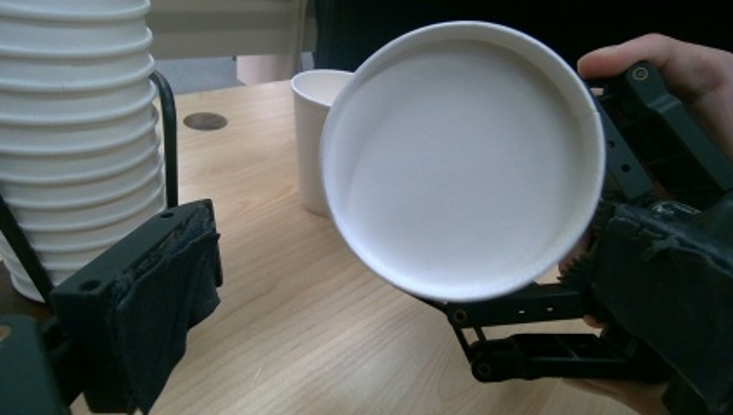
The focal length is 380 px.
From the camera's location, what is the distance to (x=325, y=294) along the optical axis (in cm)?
27.0

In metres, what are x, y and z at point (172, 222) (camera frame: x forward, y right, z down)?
(0.078, -0.040, 0.003)

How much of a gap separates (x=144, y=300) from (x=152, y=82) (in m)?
0.174

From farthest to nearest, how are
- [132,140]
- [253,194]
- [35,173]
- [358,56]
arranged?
[358,56], [253,194], [132,140], [35,173]

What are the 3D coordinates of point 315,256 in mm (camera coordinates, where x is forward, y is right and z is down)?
(299, -39, 40)

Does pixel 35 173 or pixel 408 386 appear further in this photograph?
pixel 408 386

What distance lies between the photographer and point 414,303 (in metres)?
0.278

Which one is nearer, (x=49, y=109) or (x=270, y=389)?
(x=49, y=109)

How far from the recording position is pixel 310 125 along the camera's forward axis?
11.30 inches

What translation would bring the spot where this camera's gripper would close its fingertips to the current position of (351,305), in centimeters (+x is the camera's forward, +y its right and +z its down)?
(15.4, -2.0, 6.3)

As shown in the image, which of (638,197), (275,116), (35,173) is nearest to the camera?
(638,197)

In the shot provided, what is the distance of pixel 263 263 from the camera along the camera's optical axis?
0.282 metres

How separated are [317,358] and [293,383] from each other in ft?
0.068

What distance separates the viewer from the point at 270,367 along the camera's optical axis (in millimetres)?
218

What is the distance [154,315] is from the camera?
0.219ft

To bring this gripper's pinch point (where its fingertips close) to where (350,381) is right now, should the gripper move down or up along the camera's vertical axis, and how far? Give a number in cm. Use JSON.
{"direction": "down", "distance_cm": 9.7}

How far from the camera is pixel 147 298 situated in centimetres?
6.5

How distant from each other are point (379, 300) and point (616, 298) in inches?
8.00

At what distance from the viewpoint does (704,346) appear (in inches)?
2.53

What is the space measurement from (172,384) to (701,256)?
0.752ft

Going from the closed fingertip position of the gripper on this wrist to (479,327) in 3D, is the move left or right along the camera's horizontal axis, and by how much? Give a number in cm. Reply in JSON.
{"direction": "right", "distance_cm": 3.6}

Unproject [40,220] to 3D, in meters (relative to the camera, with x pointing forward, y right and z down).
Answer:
(0.177, -0.154, 0.007)

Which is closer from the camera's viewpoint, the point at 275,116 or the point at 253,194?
the point at 253,194

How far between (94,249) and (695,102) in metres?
0.280

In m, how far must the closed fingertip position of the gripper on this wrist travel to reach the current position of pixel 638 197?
0.091

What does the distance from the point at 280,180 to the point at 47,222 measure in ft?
0.694

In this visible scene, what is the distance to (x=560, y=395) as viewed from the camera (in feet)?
0.777
